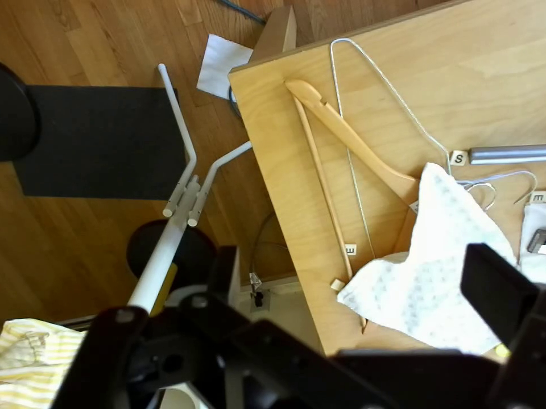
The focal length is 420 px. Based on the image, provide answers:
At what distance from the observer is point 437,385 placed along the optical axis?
8.6 cm

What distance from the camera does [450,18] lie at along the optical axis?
0.433 metres

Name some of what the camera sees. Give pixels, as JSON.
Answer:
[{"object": "wooden hanger", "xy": [356, 144]}]

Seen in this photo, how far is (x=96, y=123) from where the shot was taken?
1341 millimetres

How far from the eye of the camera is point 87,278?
5.544ft

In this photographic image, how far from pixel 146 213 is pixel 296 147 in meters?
1.093

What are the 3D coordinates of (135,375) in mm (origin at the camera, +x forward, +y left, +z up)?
(93, 31, -38)

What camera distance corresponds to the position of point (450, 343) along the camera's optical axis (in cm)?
66.0

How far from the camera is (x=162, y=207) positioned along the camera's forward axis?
149.2 centimetres

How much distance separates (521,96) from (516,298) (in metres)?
0.428

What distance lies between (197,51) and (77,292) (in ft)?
3.721

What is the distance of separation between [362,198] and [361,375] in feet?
1.604

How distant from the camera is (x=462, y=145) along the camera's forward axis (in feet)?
1.655

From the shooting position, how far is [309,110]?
0.495 meters

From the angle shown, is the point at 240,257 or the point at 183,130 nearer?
the point at 183,130

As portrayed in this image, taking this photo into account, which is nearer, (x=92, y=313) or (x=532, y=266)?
(x=532, y=266)

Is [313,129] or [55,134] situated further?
[55,134]

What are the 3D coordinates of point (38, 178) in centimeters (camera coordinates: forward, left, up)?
(146.6, 81.9, 9.3)
